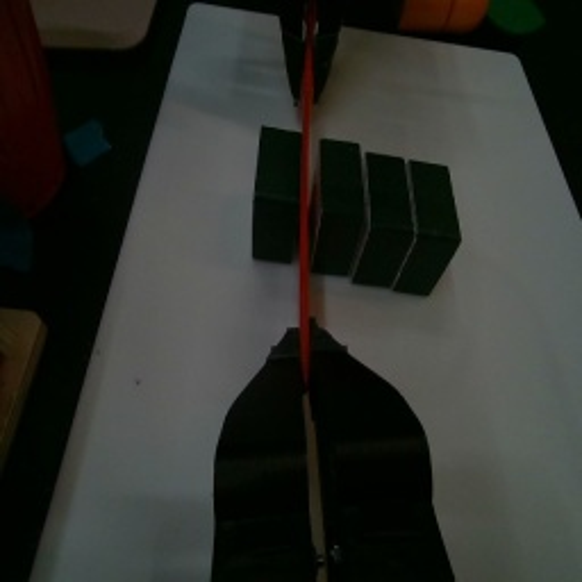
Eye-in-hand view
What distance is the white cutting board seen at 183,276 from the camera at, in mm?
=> 177
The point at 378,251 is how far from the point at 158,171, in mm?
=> 132
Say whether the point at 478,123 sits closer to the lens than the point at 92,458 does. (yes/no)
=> no
